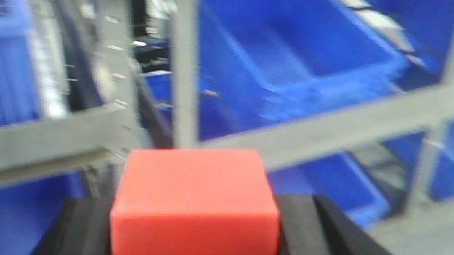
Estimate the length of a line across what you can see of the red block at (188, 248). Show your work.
Real span ≈ 3.1 cm
Opposite edges: (113, 249), (277, 248)
Span in pixels = √((277 − 113)² + (249 − 248)²) = 164 px
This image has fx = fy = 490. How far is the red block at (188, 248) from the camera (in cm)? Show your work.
Depth = focal length × real span ÷ span in pixels = 490 × 3.1 ÷ 164 = 9.3 cm
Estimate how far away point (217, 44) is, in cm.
103.3
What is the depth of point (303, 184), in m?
1.28
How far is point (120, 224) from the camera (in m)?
0.09
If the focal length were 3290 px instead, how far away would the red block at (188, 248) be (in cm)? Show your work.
Depth = focal length × real span ÷ span in pixels = 3290 × 3.1 ÷ 164 = 62.2 cm
